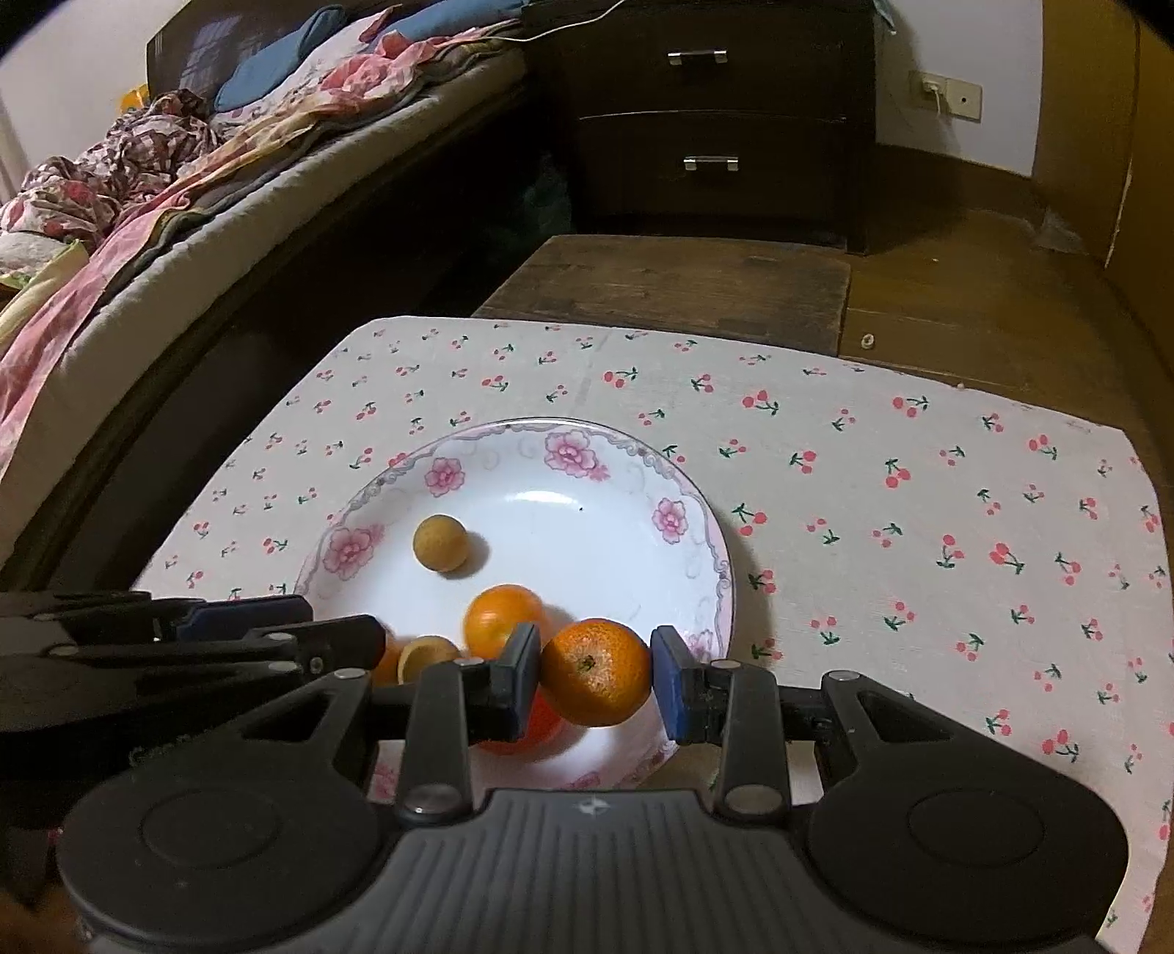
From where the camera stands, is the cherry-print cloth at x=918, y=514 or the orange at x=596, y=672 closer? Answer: the orange
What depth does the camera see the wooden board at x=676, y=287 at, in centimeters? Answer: 38.3 cm
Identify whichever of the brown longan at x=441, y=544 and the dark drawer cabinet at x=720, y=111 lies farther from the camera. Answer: the dark drawer cabinet
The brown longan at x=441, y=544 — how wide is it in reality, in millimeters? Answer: 27 mm
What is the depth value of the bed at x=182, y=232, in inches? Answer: 12.6 in
